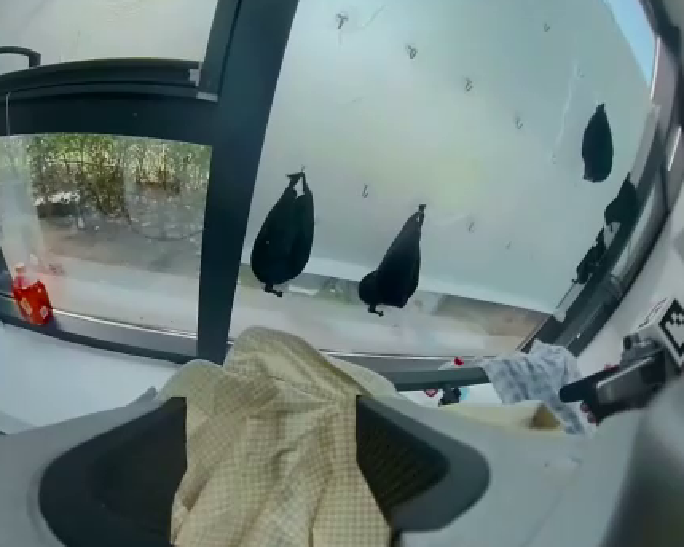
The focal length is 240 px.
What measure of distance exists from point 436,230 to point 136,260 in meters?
0.786

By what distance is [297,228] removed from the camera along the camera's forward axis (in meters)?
0.506

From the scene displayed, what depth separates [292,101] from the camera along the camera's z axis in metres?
0.393

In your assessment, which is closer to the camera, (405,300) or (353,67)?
(353,67)

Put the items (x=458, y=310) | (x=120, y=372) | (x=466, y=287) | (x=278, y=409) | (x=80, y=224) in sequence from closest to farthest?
(x=278, y=409)
(x=80, y=224)
(x=120, y=372)
(x=466, y=287)
(x=458, y=310)

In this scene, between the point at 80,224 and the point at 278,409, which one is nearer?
the point at 278,409

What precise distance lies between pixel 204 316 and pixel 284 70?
0.530 metres

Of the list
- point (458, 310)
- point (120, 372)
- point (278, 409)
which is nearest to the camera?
point (278, 409)

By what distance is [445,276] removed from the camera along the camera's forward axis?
0.762 meters

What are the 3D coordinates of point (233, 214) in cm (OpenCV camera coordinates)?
(-18.5, -10.6, 38.4)

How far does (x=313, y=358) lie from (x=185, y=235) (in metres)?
0.442

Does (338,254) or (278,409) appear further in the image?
(338,254)

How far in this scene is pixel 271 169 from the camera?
0.447 m

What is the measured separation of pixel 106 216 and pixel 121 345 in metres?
0.392

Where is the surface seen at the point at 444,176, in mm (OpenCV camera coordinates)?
(252, -231, 570)

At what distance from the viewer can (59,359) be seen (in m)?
0.374

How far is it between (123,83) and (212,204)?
25.7 cm

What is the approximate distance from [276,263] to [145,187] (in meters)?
0.329

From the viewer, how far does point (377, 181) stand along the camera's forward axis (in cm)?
52.9

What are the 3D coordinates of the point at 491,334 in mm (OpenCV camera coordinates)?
(855, 326, 1304)

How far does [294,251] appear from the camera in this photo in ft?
1.742

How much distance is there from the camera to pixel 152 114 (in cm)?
26.5

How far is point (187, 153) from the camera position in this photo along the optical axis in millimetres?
352
